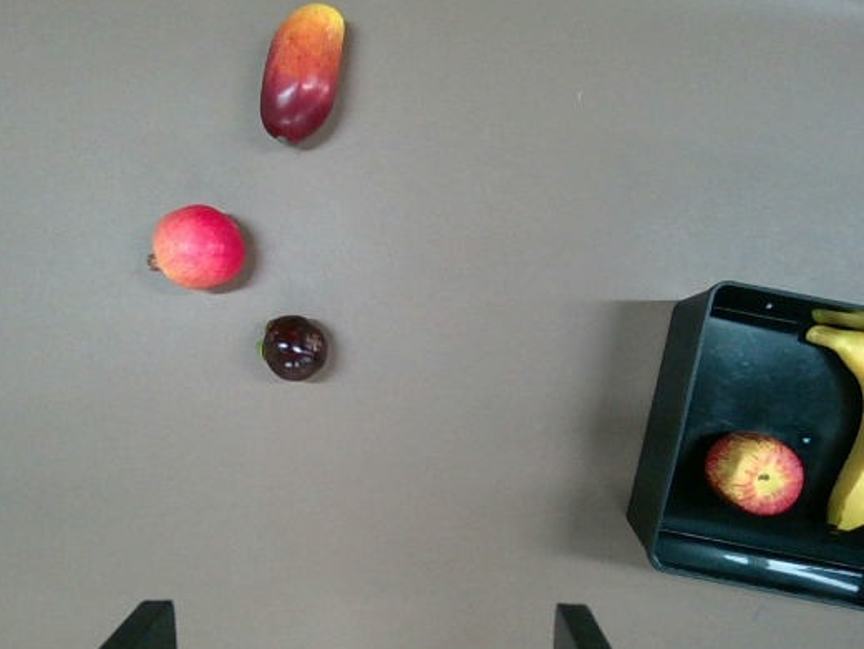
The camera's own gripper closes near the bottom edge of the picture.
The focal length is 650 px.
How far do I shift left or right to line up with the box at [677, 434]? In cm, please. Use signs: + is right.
23.6
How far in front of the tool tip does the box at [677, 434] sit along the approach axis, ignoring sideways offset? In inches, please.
14.5
